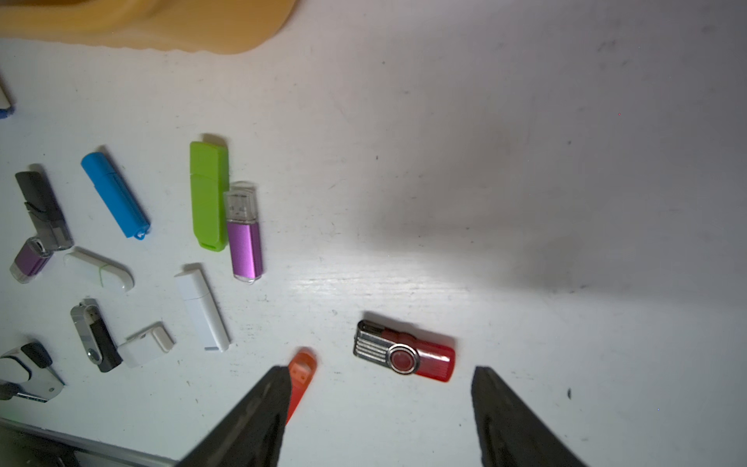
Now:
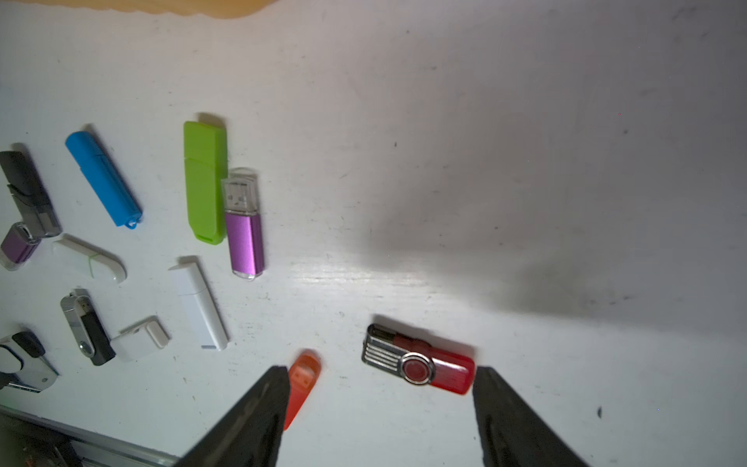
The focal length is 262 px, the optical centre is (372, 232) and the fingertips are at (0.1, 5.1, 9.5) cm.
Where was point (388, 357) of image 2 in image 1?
[377, 350]
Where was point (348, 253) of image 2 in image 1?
[338, 255]
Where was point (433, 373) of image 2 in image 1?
[418, 362]
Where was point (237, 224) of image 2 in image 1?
[238, 232]
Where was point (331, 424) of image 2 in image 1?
[327, 419]
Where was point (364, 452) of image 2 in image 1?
[359, 445]
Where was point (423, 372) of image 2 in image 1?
[409, 362]
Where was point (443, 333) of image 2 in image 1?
[426, 326]
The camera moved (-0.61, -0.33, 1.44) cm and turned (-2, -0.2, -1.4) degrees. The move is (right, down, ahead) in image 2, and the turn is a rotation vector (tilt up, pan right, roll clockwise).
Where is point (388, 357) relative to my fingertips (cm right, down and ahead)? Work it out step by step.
Match in image 1: (377, 350)
Lens distortion: small
Corrected for the turn = (377, 350) rotated by (2, 0.2, 1.4) degrees = (375, 339)
Disparity in y = 339 − 357 = -18 px
Pixels from centre = 339 − 232 = 107 px
Depth = (focal length × move down − pixels from centre × move ahead) ÷ disparity = (262 × (-0.33) − 107 × 1.44) ÷ (-18) = (-86.46 − 154.08) ÷ (-18) = -240.54 ÷ (-18) = 13.4 cm
Right of the camera ≈ 0.8 cm
Down from the camera ≈ 5.9 cm
Offset = (right, down, depth) − fingertips = (0.8, 5.9, 13.4) − (0.1, 5.1, 9.5) = (0.7, 0.8, 3.9) cm
Would the fingertips close on that exact spot? no
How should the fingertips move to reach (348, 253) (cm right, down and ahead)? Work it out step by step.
Match in image 1: (338, 255)
Lens distortion: small
Corrected for the turn = (338, 255) rotated by (2, 0.2, 1.4) degrees = (339, 245)
Disparity in x = 339 − 348 = -9 px, too small to triangulate
Depth ≈ 13.0 cm
Right of the camera = (x − centre x) × depth ÷ focal length = (348 − 372) × 13.0 ÷ 262 = -1.2 cm
Down from the camera = (y − centre y) × depth ÷ focal length = (253 − 232) × 13.0 ÷ 262 = 1.0 cm
Offset = (right, down, depth) − fingertips = (-1.2, 1.0, 13.0) − (0.1, 5.1, 9.5) = (-1.3, -4.1, 3.5) cm
Would the fingertips close on that exact spot? no
